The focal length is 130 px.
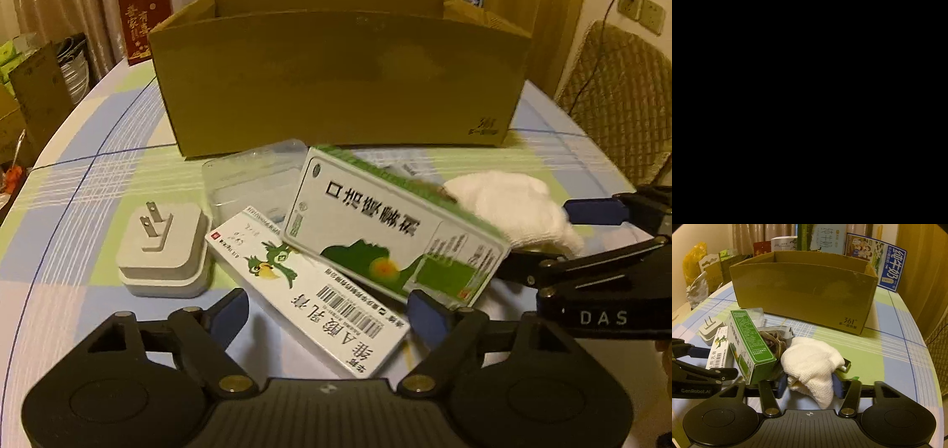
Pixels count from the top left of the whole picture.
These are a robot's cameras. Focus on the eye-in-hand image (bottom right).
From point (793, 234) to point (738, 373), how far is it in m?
1.561

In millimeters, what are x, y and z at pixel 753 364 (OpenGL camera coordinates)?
(-62, -23, -131)

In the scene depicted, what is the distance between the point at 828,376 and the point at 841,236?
1.799ft

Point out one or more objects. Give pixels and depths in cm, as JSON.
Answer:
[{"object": "white parrot-print box", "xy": [718, 348], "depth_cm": 18.3}, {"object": "white plug adapter", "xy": [710, 330], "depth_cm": 21.5}, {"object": "open cardboard box", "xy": [804, 293], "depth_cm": 23.4}, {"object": "green-and-white box", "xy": [750, 344], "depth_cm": 14.6}, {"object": "bunched white cloth", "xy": [810, 367], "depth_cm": 12.1}]

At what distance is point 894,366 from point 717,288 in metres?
1.375

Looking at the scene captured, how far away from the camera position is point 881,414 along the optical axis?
0.049 metres

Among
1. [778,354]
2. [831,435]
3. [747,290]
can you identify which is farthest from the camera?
[747,290]

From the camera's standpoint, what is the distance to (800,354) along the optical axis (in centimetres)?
13.5

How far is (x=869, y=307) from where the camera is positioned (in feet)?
0.695

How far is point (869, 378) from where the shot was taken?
19.2 cm

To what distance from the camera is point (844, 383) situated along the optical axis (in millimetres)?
96

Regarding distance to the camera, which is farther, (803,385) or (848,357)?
(848,357)

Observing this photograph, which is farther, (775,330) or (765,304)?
(765,304)

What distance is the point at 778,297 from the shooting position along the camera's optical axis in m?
0.260

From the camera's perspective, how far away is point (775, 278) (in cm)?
22.8

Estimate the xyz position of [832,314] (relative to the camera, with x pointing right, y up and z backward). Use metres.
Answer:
(0.043, 0.057, -0.251)

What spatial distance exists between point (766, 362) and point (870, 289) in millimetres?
193

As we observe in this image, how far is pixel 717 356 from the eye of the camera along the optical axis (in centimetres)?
17.2
